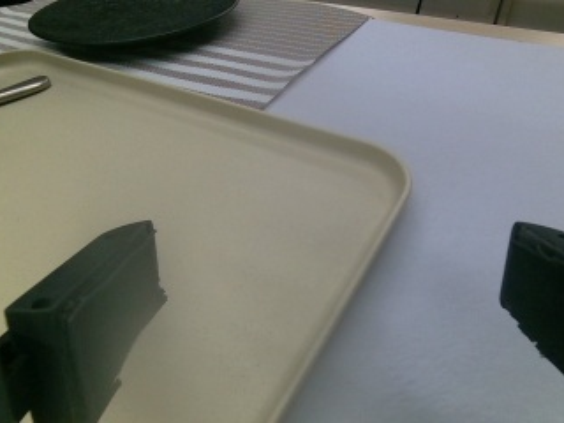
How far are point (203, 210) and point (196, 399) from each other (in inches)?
3.61

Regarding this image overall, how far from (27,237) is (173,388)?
114mm

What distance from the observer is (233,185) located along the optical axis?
0.209 metres

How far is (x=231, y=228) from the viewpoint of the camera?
190mm

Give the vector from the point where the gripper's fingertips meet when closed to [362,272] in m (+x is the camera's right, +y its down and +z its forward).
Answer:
(0.021, 0.017, 0.045)

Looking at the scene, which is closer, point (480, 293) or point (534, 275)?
point (534, 275)

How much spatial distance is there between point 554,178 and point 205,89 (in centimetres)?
23.7

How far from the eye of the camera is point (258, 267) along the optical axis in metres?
0.174

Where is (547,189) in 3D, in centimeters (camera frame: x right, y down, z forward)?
(14.3, -1.2, 20.0)

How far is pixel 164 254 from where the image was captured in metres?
0.181

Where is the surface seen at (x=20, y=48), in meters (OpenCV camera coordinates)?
(-0.252, -0.157, 0.374)

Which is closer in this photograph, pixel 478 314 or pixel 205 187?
pixel 478 314

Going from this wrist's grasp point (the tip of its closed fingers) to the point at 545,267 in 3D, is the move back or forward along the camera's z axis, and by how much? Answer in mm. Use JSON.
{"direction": "back", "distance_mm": 31}

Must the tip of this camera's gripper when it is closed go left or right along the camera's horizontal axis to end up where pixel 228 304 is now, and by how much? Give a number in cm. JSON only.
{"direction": "left", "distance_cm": 3.5}

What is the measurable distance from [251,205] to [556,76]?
0.254 m

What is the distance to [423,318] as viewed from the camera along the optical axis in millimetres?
155

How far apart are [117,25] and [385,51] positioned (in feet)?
0.827

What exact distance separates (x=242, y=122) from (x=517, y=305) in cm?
18.9

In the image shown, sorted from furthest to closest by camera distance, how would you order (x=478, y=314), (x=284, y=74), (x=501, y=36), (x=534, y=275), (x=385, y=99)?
(x=501, y=36)
(x=284, y=74)
(x=385, y=99)
(x=478, y=314)
(x=534, y=275)

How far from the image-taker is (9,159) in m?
0.239

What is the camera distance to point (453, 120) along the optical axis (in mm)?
246

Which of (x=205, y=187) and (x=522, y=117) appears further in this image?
(x=522, y=117)

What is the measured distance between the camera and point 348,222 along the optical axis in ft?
0.616

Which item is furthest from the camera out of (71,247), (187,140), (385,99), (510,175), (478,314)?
(385,99)

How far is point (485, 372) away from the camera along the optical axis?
0.138 m

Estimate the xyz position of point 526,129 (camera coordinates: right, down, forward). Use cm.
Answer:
(15.5, -5.2, 23.7)

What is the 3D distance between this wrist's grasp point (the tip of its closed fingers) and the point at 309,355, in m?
0.048
